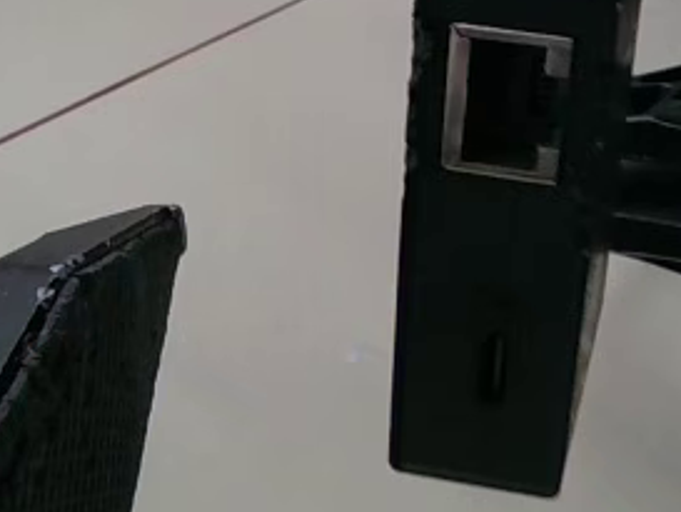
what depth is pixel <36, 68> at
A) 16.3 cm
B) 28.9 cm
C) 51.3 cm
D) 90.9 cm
B) 28.9 cm
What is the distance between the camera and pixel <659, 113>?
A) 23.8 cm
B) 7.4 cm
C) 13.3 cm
C) 13.3 cm
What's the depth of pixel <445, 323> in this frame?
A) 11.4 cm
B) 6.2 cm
A) 11.4 cm
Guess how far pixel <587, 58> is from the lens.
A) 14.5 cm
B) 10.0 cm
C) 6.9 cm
B) 10.0 cm
